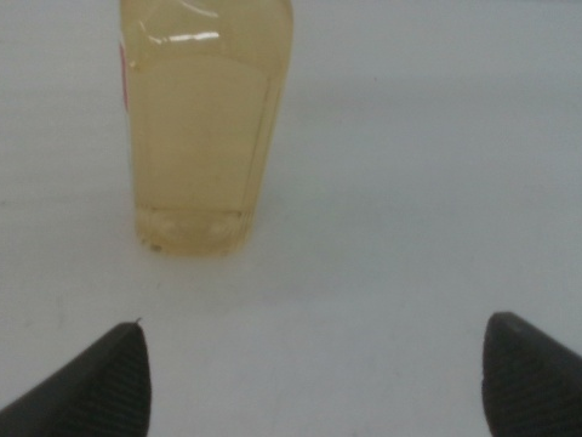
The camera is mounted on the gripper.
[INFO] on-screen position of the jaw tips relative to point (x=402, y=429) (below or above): above
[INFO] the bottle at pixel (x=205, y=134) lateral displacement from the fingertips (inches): 1.5 to the left
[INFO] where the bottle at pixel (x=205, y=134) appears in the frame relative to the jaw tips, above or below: above
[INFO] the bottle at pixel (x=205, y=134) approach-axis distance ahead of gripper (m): 0.107
